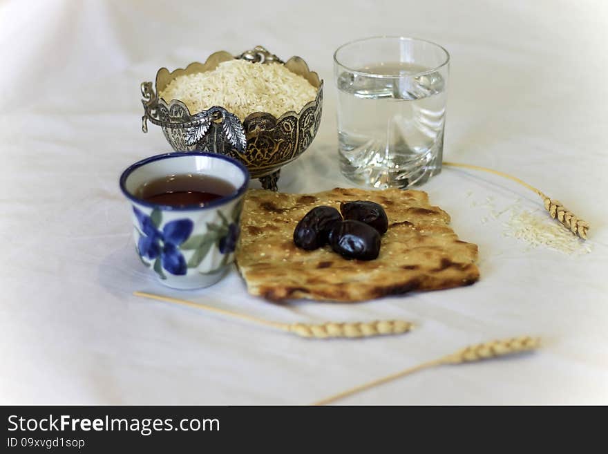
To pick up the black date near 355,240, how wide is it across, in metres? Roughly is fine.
Roughly 0.02 m.
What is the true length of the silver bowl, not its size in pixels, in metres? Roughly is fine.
Roughly 0.12 m.
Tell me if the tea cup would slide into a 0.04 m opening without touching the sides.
No.
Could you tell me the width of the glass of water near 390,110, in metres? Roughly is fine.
Roughly 0.08 m.
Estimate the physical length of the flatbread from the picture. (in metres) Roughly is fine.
Roughly 0.15 m.
